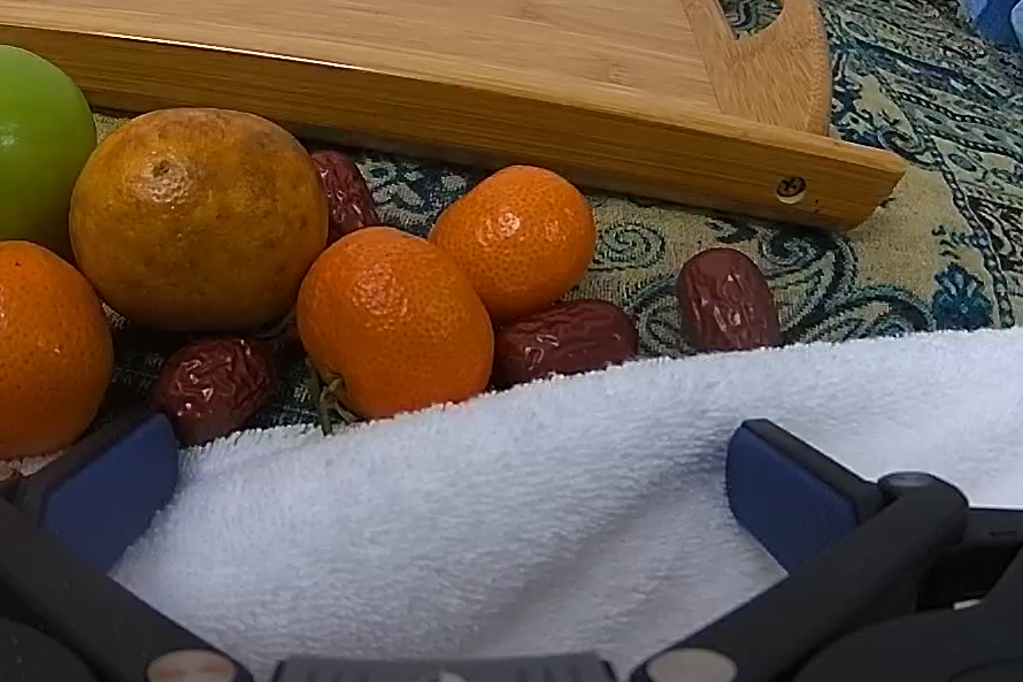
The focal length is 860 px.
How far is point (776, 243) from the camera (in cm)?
22.3
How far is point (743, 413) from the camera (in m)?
0.15
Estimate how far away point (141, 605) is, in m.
0.07
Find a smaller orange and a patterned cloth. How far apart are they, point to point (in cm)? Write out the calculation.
Smaller orange: at (522, 231), depth ≈ 17.5 cm
Patterned cloth: at (1007, 221), depth ≈ 25.3 cm
Gap across the image ≈ 18.0 cm
Depth gap = 25.3 - 17.5 = 7.8 cm
Distance = √(gap across the image² + depth gap²) = √(18.0² + 7.8²) = 19.6 cm
